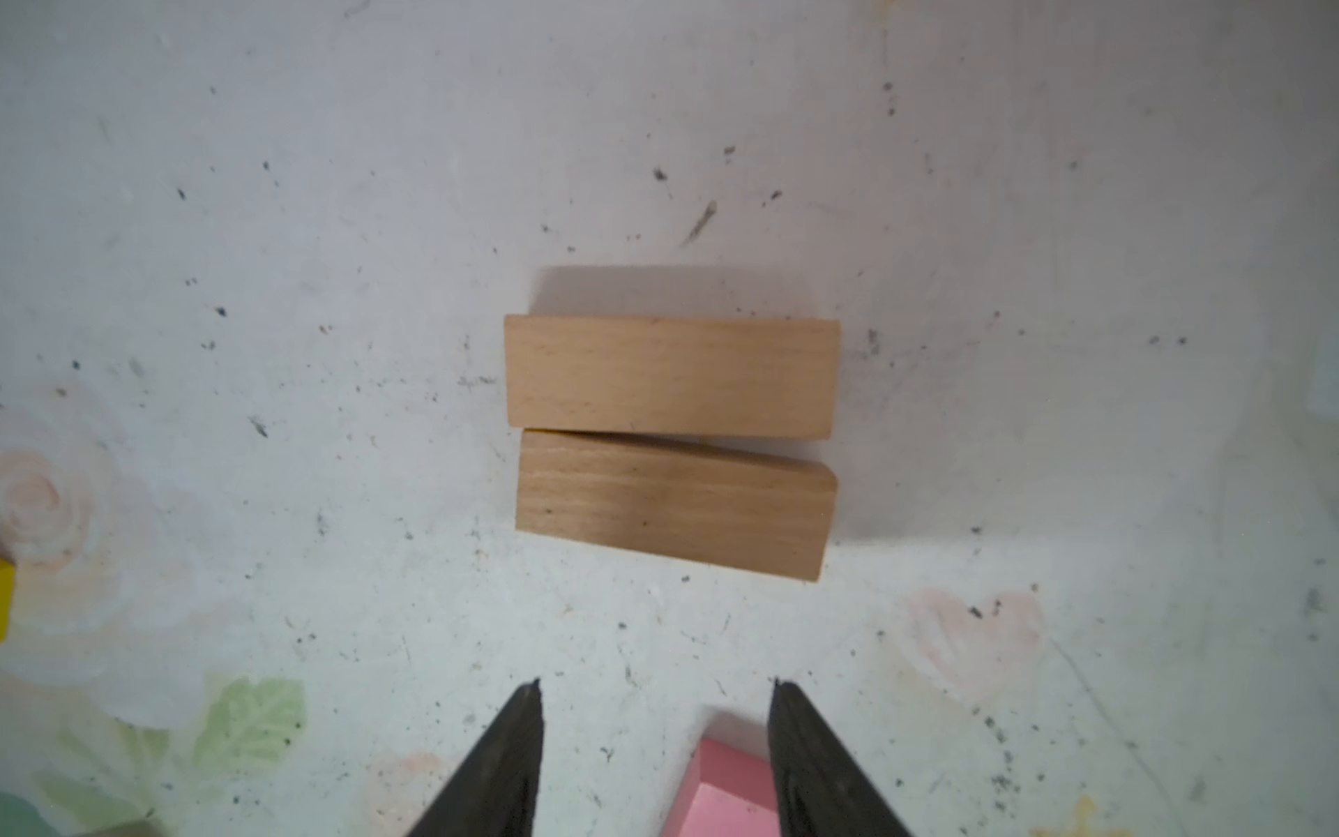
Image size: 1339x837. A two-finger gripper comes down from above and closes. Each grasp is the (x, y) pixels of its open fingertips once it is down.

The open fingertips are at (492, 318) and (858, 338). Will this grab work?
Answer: Yes

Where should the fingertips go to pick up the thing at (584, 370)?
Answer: [[669, 578], [676, 268]]

